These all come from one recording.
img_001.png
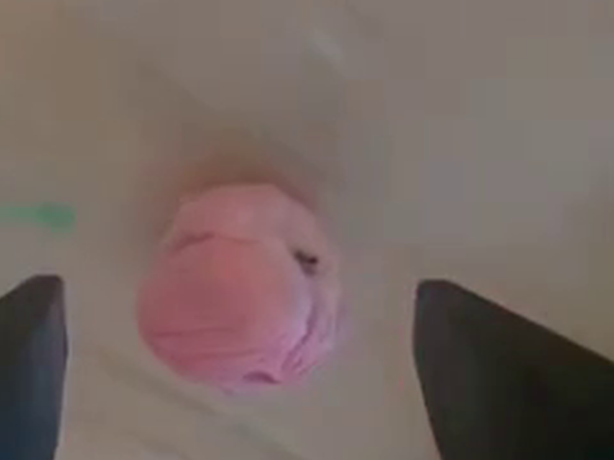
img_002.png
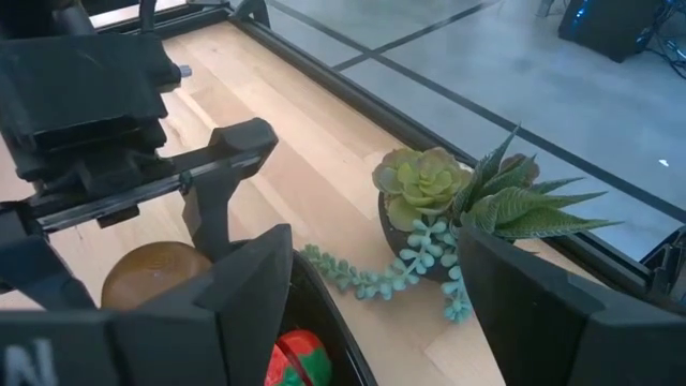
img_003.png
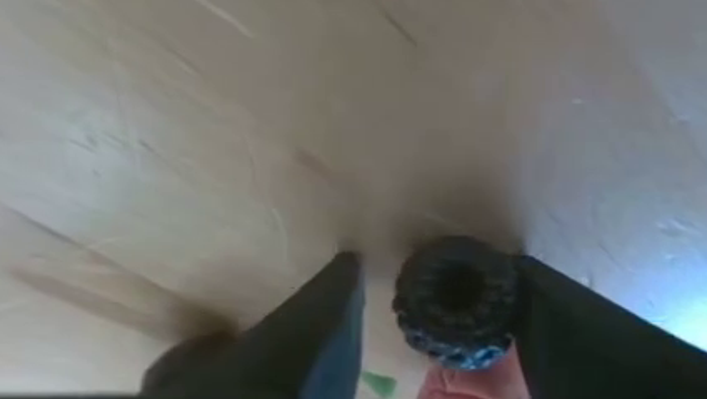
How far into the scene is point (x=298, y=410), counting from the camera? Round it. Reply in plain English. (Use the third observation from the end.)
It's roughly 0.15 m from the lens.
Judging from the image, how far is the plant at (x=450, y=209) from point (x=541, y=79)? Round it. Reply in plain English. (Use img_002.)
Looks like 2.13 m.
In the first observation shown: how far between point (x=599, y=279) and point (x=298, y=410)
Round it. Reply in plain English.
About 0.05 m, straight-line.
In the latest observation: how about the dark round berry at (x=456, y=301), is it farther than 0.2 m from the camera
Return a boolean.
false
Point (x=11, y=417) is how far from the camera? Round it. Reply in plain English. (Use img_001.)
About 0.08 m.
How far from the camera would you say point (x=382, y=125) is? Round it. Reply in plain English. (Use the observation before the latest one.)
Approximately 0.40 m.
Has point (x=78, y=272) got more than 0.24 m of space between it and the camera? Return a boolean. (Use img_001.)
false
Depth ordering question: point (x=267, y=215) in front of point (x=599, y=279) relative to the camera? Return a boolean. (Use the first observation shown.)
true
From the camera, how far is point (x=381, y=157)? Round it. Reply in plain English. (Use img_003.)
About 0.09 m from the camera.
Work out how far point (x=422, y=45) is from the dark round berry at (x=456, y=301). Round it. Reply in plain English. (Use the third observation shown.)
It's about 0.05 m.
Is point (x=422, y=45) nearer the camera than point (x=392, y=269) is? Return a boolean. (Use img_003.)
true
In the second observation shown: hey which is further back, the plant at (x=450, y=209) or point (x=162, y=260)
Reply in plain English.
Farther: the plant at (x=450, y=209)
